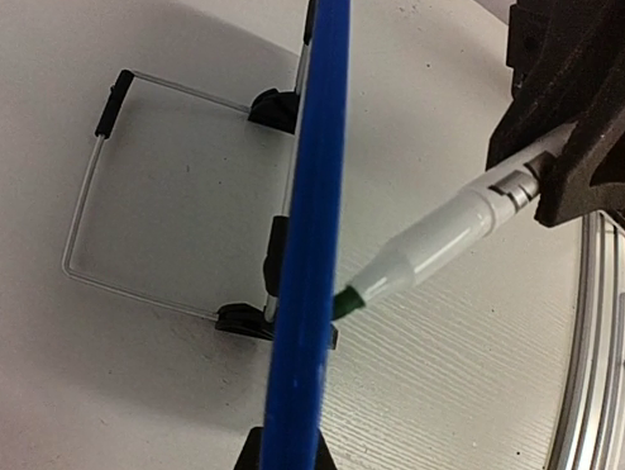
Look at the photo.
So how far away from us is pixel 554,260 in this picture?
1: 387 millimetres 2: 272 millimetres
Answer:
1
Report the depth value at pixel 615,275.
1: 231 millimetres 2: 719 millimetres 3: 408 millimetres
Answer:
3
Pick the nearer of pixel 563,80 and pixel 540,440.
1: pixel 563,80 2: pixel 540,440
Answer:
1
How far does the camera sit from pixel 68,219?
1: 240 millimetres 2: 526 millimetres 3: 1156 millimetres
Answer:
1
